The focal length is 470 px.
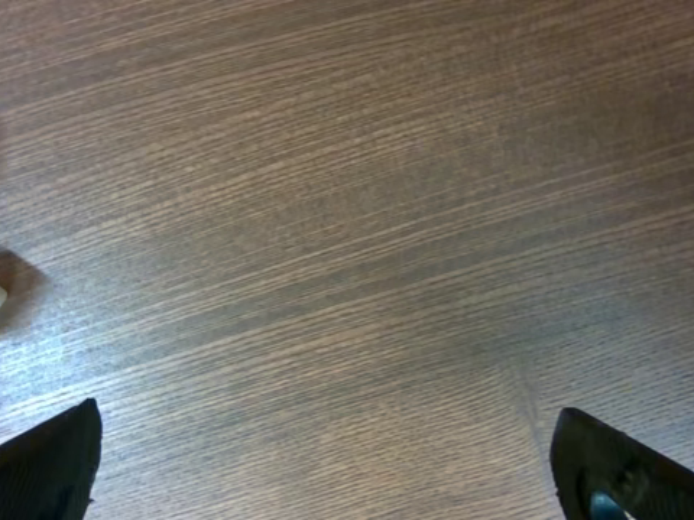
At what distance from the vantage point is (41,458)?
0.242 ft

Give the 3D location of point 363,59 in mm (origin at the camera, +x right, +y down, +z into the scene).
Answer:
(8, -95, 221)

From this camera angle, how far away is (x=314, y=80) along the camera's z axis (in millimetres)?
220

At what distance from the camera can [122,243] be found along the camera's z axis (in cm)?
21.2

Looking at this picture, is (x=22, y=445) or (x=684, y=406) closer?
(x=22, y=445)

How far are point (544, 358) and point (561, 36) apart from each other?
15.1cm

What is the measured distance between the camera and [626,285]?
217 mm

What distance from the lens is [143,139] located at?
0.22m

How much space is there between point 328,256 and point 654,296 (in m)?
0.15

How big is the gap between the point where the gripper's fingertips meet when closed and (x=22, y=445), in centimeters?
5.3

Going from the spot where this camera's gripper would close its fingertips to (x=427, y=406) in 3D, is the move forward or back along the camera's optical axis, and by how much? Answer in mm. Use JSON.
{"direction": "forward", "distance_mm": 116}

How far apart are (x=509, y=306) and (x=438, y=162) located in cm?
7.3

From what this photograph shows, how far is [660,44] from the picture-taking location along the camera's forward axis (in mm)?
226

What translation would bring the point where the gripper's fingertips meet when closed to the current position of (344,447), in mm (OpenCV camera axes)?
(3, 49, 114)

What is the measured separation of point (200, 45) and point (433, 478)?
0.23 m

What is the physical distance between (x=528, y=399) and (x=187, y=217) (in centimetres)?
17.5

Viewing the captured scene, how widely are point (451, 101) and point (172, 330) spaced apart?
167 mm

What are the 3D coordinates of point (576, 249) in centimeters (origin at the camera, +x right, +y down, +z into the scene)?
(10.4, -0.5, 21.8)

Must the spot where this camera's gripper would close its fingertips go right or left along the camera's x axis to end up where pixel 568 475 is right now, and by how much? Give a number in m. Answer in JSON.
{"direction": "right", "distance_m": 0.047}

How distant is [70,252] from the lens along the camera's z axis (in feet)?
0.69

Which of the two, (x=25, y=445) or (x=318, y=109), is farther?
(x=318, y=109)

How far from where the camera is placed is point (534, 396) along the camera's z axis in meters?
0.21

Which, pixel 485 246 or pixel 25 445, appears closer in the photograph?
pixel 25 445

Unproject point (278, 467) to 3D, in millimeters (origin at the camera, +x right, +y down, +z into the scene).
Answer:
(-31, 92, 207)

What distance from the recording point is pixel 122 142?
0.21 m
